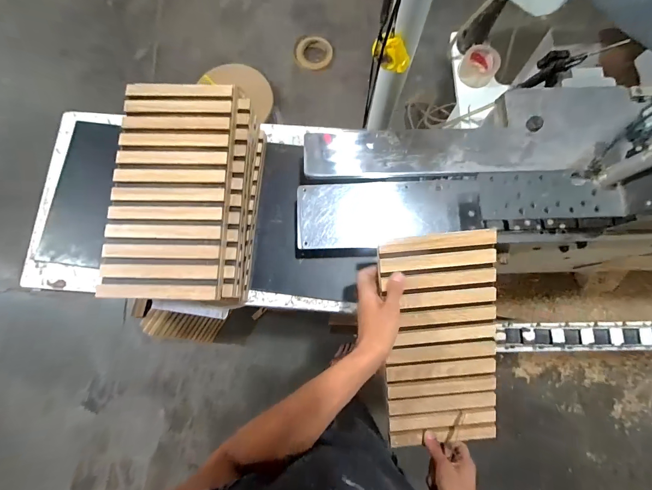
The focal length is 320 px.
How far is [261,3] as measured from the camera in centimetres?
201.5

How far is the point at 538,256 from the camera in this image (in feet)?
3.51

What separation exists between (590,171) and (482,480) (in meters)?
1.43

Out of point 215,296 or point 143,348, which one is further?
point 143,348

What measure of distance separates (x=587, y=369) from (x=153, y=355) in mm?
1937

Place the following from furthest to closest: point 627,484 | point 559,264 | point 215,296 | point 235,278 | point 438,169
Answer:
point 627,484, point 559,264, point 438,169, point 235,278, point 215,296

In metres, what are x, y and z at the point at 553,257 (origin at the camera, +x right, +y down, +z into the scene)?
(0.765, 0.043, 1.062)

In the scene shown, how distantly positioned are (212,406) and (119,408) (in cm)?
42.4

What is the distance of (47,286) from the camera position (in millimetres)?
661

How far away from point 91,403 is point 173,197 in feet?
4.29

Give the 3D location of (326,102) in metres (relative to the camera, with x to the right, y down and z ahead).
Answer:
(0.004, -0.752, 1.674)

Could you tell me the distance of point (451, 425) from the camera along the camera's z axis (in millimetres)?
544

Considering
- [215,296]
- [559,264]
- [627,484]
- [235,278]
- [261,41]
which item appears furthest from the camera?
[261,41]

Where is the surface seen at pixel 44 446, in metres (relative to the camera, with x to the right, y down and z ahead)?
(-1.101, 0.787, 1.239)

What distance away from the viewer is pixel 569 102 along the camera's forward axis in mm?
606

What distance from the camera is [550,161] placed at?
0.59m

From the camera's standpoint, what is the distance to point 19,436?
1180 millimetres

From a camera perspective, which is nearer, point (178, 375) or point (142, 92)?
point (142, 92)

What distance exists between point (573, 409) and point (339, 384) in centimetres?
151.5

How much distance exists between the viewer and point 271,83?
1.70 m

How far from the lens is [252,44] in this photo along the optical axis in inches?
75.10

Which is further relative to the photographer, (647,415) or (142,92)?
(647,415)

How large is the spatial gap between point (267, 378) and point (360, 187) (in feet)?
3.74
